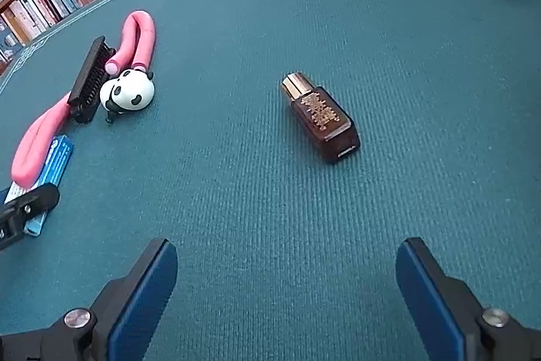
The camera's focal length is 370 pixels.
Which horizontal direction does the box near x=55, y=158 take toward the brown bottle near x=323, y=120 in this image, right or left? Right
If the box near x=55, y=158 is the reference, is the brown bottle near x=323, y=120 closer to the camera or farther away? Closer
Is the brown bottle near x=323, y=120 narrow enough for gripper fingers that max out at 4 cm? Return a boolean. True
